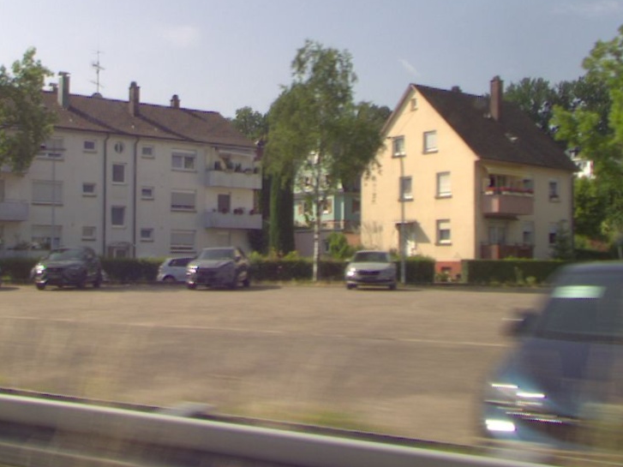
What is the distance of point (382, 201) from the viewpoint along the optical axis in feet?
187

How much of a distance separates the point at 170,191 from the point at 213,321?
39.0 metres

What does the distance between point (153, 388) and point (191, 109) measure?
5440cm

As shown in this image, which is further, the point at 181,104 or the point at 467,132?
the point at 181,104

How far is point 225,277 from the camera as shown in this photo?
101 feet

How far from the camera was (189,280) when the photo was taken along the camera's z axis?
30779 millimetres

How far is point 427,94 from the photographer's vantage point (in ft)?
181

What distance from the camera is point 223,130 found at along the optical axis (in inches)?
2432

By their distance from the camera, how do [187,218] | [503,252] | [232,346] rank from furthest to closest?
1. [187,218]
2. [503,252]
3. [232,346]

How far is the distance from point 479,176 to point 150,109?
923 inches

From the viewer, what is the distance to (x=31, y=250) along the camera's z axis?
49.5m

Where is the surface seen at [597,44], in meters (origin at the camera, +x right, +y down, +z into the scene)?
(12.61, -8.23, 40.75)

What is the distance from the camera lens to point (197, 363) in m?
12.0

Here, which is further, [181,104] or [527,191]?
[181,104]

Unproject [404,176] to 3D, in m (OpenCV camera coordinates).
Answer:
(5.75, -3.53, 55.86)

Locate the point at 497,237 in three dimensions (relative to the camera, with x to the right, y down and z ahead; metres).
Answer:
(10.89, 0.26, 53.43)

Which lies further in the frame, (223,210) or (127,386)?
(223,210)

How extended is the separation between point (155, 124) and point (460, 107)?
20231 mm

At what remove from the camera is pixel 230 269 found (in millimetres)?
30769

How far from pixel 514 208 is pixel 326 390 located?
4379 cm

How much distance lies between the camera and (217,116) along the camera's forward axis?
210 feet

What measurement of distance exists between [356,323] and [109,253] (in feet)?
123

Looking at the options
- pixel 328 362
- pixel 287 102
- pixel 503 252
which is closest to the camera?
pixel 328 362
